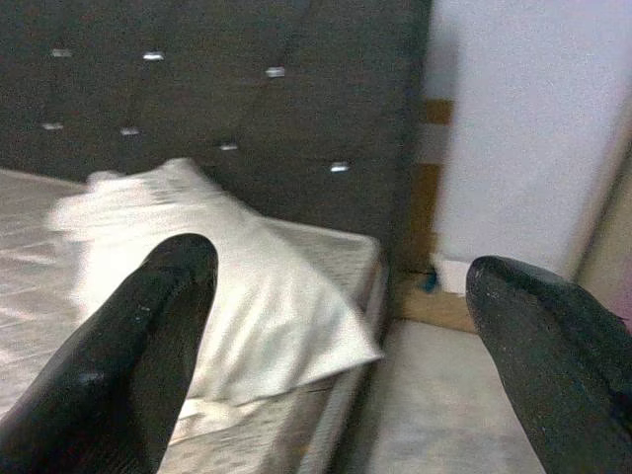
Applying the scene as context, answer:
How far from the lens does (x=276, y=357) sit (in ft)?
1.714

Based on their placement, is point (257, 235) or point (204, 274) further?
point (257, 235)

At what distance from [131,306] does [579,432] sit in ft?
0.252

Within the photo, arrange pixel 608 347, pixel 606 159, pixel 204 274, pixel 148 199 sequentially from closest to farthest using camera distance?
pixel 608 347, pixel 204 274, pixel 148 199, pixel 606 159

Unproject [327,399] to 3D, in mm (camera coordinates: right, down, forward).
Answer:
(14, 248, 602)

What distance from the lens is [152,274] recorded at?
77 mm

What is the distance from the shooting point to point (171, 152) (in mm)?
969

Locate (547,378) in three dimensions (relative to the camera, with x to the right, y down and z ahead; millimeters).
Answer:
(42, 26, 72)

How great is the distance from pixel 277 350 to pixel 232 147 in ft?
1.747

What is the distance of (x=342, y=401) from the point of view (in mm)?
681

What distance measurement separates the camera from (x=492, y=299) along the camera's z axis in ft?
0.303

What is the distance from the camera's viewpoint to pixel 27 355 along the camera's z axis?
0.610 meters

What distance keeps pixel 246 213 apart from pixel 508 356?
0.666 m

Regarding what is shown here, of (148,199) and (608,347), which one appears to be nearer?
(608,347)

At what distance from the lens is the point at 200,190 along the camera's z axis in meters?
0.763

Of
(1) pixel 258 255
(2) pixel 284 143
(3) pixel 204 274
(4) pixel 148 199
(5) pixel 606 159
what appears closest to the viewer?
(3) pixel 204 274

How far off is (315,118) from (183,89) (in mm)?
309

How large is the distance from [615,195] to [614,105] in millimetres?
219

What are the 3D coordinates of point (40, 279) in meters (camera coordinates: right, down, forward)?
(-0.536, 0.087, 0.773)

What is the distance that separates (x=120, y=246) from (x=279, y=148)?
1.295 feet

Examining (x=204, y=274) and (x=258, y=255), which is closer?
(x=204, y=274)

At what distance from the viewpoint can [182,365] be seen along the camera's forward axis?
80mm

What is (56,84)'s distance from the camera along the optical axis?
0.994m
